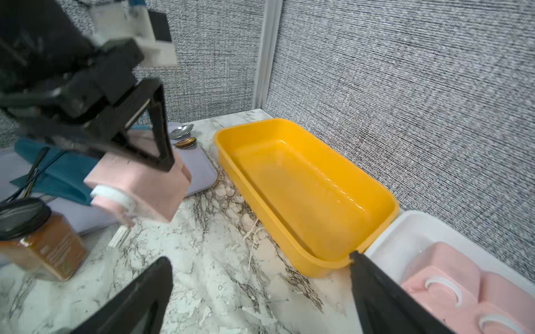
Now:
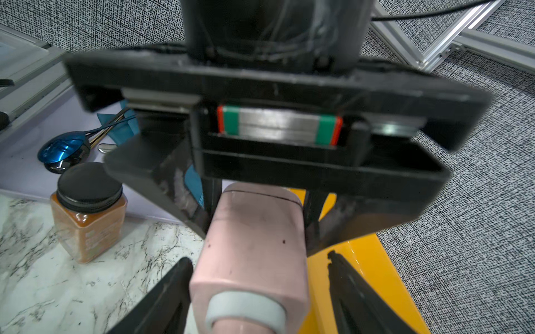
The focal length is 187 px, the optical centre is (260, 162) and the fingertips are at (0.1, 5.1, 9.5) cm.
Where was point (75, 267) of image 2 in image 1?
[61, 286]
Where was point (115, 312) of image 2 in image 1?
[112, 291]
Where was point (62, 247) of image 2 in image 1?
[42, 280]
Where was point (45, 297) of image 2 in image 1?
[48, 314]
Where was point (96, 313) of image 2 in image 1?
[96, 299]
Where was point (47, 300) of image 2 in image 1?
[51, 314]
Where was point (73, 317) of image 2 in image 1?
[79, 311]
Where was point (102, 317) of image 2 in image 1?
[103, 299]
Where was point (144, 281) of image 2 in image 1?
[126, 263]
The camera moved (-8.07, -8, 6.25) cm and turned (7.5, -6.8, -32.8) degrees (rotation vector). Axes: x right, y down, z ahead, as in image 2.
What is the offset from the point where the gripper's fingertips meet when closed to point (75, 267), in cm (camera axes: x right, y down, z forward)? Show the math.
Same point in image 1: (61, 286)
Lens distortion: small
With the camera's turn undone = (61, 286) rotated by (-7.5, 6.8, 32.8) degrees = (57, 187)
Parallax in y = 187 − 267 = -80 px
Pixels from centre = 187 − 162 = 25 px
Depth = (focal length × move down − pixels from centre × move ahead) / parallax = (187 × (-8) − 25 × 6.25) / (-80) = (-1496 − 156.25) / (-80) = -1652.25 / (-80) = 20.7 cm
Right of the camera ≈ -20.5 cm
Down from the camera ≈ 10.9 cm
Offset = (right, down, depth) − fingertips = (-20.5, 10.9, 20.7) − (0.1, 5.1, 9.5) = (-20.6, 5.8, 11.2) cm
Is that point where the fingertips would close? no
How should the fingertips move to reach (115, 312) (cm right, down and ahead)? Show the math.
Same point in image 1: (112, 291)
Lens distortion: small
With the camera's turn undone = (112, 291) rotated by (-7.5, 6.8, 32.8) degrees = (87, 218)
Parallax in y = 218 − 312 = -94 px
Pixels from centre = 218 − 162 = 56 px
Depth = (focal length × move down − pixels from centre × move ahead) / parallax = (187 × (-8) − 56 × 6.25) / (-94) = (-1496 − 350) / (-94) = -1846 / (-94) = 19.6 cm
Right of the camera ≈ -15.2 cm
Down from the camera ≈ 14.7 cm
Offset = (right, down, depth) − fingertips = (-15.2, 14.7, 19.6) − (0.1, 5.1, 9.5) = (-15.3, 9.6, 10.1) cm
Is that point where the fingertips would close? no
